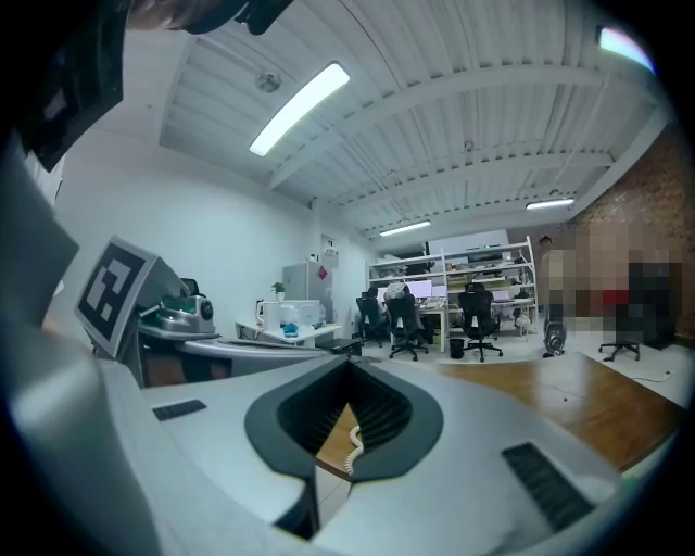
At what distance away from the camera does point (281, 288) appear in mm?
1584

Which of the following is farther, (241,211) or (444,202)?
(444,202)

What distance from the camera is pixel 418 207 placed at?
328.9 centimetres

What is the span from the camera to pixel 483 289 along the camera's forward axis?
1.86 metres

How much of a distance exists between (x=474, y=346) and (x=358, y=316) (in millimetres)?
2336

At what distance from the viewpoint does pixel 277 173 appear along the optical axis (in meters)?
2.04

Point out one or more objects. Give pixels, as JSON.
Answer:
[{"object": "coiled cord", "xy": [357, 449]}]

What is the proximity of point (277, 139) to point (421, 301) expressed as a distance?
3.37 metres

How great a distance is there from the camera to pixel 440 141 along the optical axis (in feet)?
5.14

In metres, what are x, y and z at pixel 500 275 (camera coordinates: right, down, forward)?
(3.280, 0.010, 2.788)

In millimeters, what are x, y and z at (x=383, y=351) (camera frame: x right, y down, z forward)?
(610, 1325, 2641)

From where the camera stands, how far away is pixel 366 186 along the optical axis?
262.8 cm

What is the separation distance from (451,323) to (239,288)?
4.03m

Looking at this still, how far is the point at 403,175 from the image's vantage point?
2.31 m

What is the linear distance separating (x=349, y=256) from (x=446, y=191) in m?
2.38

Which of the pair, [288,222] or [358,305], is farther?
[358,305]

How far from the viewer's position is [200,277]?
1433mm
